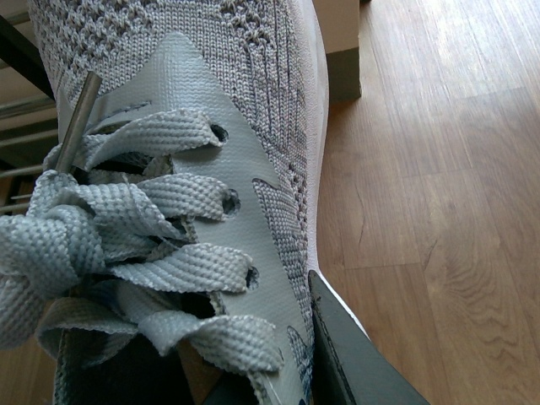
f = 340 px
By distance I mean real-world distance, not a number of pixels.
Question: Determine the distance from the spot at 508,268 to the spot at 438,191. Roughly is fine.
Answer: The distance is about 14 centimeters.

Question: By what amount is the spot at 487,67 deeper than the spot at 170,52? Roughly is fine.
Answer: 48 centimeters behind.

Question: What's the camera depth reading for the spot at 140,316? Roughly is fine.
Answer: Roughly 7 centimeters.

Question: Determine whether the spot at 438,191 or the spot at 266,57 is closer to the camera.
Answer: The spot at 266,57 is closer to the camera.

